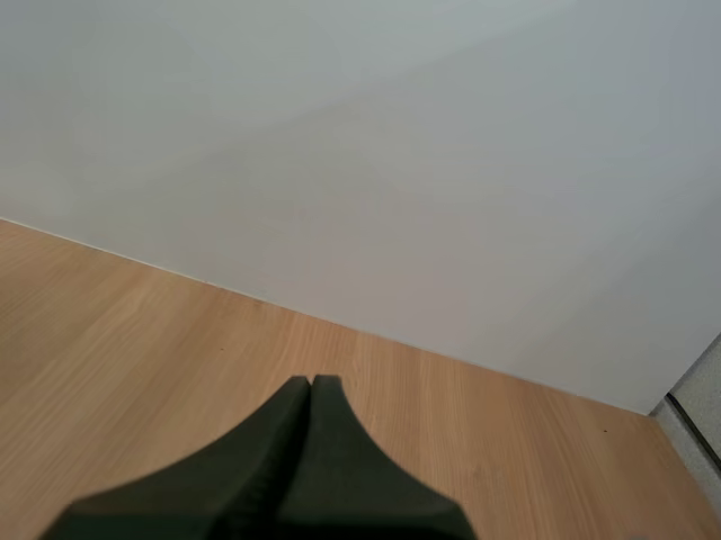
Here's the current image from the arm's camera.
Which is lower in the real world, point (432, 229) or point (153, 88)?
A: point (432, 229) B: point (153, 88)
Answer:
A
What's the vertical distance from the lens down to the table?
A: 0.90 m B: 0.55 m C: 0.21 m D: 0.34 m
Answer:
D
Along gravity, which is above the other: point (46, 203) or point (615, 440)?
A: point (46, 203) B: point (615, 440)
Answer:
A
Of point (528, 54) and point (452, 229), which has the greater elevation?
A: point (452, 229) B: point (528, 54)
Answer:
B
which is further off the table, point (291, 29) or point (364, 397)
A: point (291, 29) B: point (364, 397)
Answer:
A
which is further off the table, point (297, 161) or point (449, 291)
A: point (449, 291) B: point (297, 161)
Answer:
B
